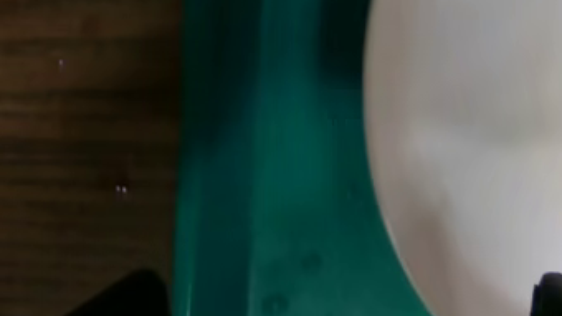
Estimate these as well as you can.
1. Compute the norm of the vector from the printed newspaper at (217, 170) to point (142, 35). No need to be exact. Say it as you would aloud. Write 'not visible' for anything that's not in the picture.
not visible
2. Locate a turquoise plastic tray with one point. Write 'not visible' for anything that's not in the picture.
(207, 123)
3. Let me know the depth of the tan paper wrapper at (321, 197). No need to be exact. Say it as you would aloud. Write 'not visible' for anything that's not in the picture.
not visible
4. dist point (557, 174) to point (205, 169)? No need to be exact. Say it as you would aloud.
nine centimetres
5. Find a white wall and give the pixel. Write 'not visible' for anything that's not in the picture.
not visible
